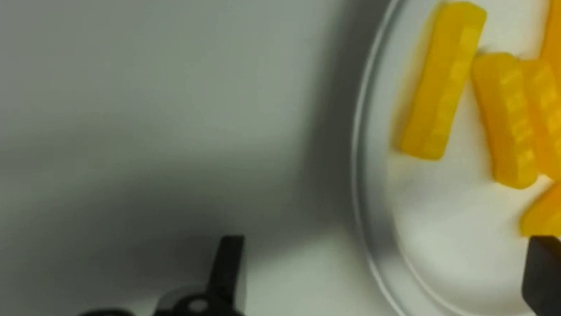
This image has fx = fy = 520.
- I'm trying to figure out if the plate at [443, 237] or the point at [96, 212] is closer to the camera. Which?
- the point at [96, 212]
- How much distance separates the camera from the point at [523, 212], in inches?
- approximately 8.7 in
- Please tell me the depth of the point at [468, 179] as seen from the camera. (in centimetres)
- approximately 20.4 cm
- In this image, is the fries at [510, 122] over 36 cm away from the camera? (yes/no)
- no
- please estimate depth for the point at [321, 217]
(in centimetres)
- approximately 17.8 cm
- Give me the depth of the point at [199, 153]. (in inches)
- approximately 6.1 in
